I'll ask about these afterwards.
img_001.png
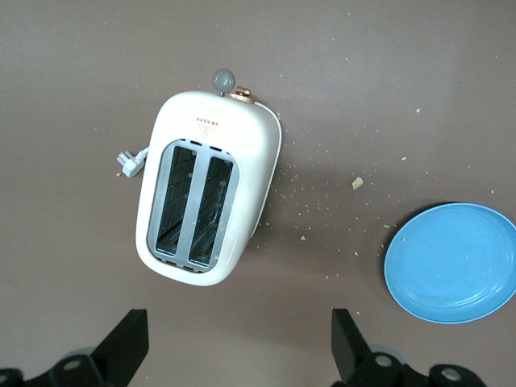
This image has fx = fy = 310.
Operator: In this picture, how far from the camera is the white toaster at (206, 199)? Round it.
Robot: 36 cm
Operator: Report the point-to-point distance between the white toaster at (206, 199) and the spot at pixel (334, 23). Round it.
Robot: 30 cm
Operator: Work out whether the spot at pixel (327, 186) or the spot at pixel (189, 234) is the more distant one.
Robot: the spot at pixel (327, 186)
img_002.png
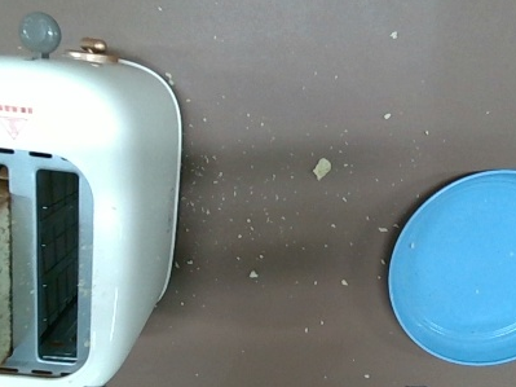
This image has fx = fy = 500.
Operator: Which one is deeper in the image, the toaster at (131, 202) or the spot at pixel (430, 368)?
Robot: the spot at pixel (430, 368)
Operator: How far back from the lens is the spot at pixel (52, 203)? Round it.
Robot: 33 cm
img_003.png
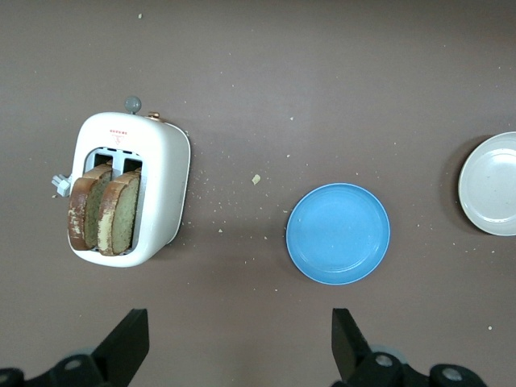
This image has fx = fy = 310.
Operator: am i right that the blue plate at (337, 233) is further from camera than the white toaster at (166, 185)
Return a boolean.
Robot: true
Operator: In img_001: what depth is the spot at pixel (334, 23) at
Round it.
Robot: 43 cm
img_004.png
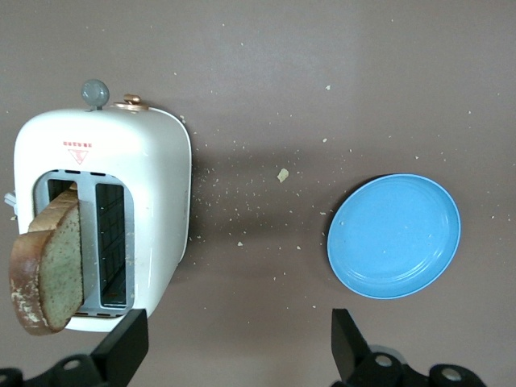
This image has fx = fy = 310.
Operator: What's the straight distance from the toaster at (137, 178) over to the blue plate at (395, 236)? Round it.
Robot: 38 cm
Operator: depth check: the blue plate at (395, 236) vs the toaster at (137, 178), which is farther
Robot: the blue plate
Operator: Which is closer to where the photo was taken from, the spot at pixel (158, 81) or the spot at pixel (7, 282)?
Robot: the spot at pixel (158, 81)
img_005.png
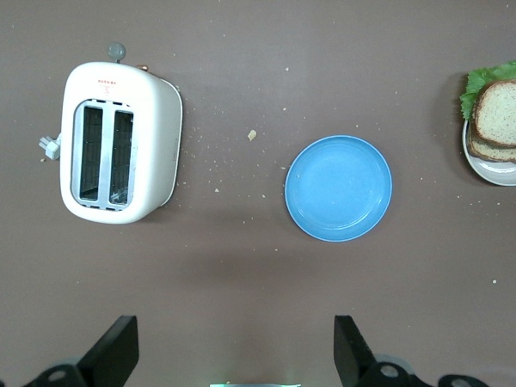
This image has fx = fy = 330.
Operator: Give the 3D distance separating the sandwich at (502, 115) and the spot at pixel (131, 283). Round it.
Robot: 75 cm
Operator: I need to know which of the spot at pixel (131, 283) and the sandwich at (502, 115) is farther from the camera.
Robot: the spot at pixel (131, 283)
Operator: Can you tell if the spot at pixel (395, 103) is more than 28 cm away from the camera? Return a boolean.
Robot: true
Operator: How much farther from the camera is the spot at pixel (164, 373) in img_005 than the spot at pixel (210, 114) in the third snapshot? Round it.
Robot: 12 cm
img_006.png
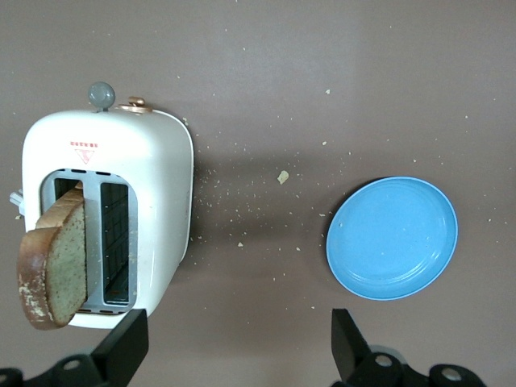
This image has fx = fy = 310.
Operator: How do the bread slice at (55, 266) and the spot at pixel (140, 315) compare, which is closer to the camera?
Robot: the spot at pixel (140, 315)
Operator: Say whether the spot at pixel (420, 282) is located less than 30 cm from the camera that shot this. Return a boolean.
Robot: false
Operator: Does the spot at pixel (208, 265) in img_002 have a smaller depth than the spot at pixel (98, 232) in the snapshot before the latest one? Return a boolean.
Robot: true
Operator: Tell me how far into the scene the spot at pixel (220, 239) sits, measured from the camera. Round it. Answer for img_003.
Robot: 61 cm
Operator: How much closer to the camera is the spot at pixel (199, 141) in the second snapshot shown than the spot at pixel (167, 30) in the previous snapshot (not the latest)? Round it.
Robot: 12 cm
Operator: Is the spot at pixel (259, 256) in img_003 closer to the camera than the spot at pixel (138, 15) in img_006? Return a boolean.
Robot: false
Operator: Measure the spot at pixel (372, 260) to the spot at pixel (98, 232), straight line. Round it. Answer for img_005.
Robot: 54 cm
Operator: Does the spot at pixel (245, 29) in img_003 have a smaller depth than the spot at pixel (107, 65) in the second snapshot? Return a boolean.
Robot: false
